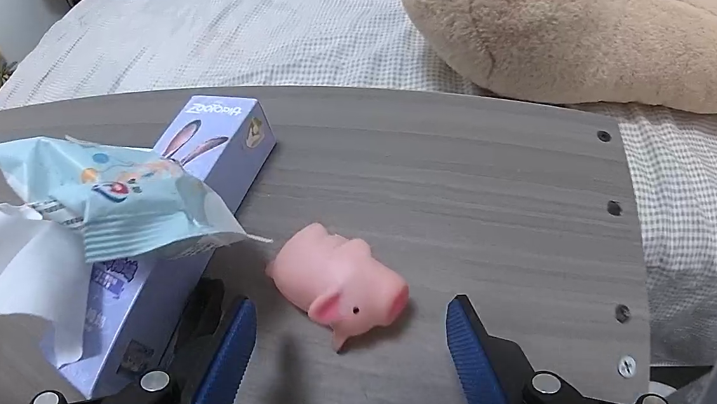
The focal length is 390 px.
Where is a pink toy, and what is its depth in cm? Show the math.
Location: (333, 276)
Edges: (294, 235), (380, 326)
Size in the image = √((380 − 294)² + (326 − 235)²) = 125 px
Real size ≈ 4.3 cm
Depth = focal length × real size / size in the image = 390 × 4.3 / 125 = 13.4 cm
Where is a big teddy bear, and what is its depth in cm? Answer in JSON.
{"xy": [540, 3], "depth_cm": 21.2}
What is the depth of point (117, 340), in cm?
12.0
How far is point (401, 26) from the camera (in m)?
0.423
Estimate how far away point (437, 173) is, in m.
0.176
